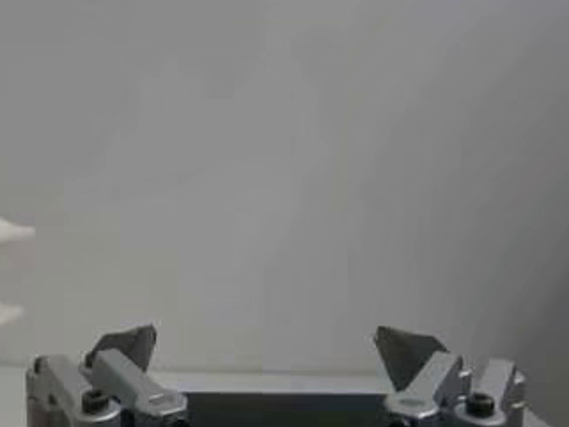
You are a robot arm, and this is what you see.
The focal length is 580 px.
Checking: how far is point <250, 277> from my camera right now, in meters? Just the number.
0.73
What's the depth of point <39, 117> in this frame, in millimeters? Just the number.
693
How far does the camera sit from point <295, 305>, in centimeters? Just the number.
74
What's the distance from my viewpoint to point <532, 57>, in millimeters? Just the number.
758
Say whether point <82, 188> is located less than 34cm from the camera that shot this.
no
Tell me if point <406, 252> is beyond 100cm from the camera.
no
